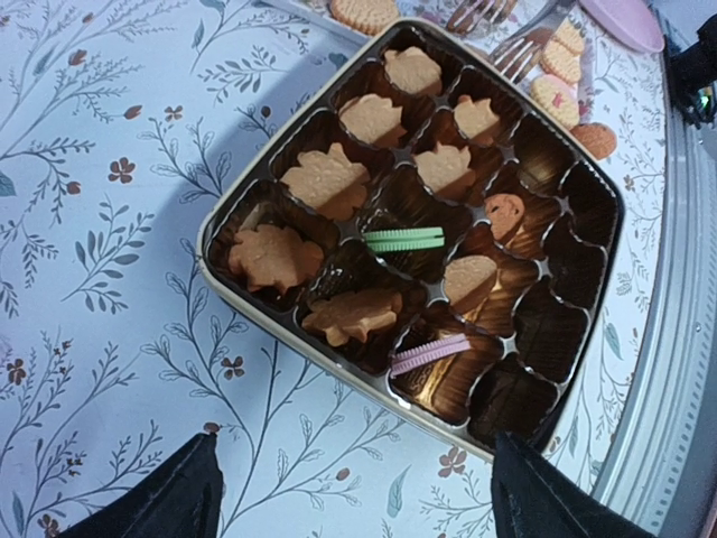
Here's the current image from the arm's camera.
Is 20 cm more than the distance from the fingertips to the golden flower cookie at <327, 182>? Yep
